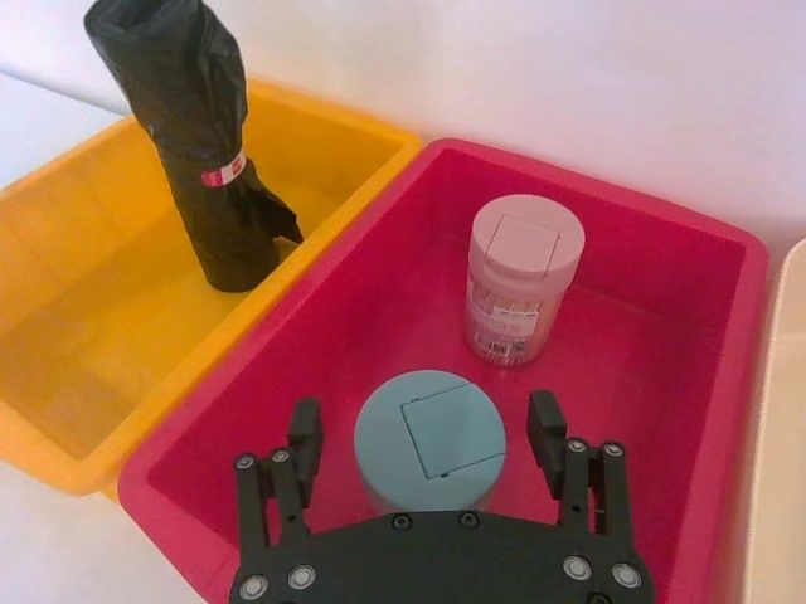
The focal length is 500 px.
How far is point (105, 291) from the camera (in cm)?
31.0
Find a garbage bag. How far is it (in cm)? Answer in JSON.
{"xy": [171, 57], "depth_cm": 18.9}
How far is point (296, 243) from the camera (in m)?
0.321
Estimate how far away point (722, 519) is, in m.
0.154
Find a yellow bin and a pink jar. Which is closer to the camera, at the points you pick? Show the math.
Yellow bin: at (116, 324), depth ≈ 29.5 cm
Pink jar: at (527, 242), depth ≈ 21.5 cm
Compare the depths: 21.5 < 29.5
Closer: pink jar
